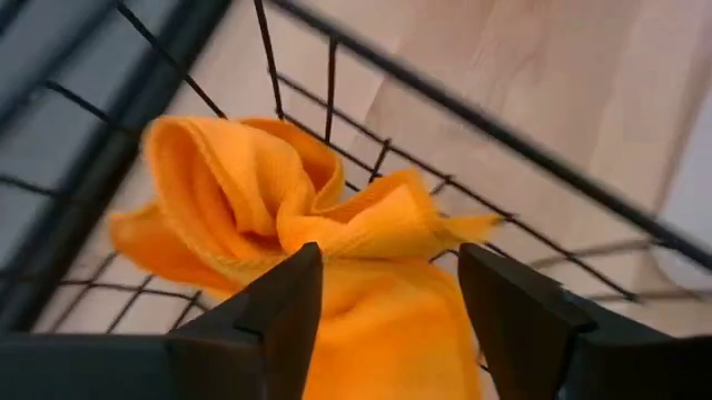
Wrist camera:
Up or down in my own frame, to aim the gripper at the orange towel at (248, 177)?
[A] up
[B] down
A

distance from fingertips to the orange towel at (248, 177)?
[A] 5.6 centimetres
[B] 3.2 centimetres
A

